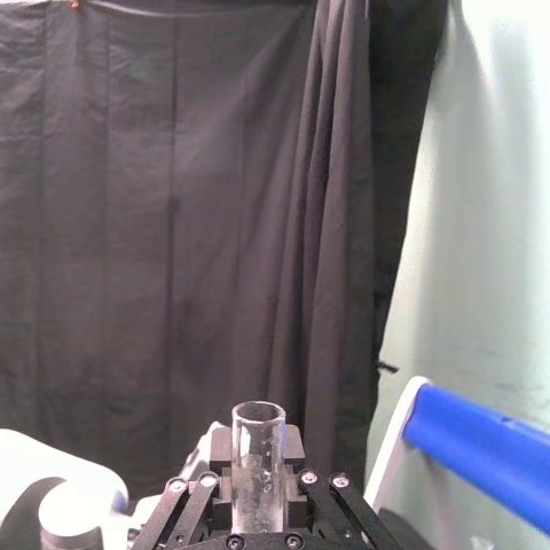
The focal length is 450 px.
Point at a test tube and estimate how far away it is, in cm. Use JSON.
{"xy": [262, 458], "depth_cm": 14.7}
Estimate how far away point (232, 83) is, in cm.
123.2
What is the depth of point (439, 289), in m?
1.154
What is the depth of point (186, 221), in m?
1.249
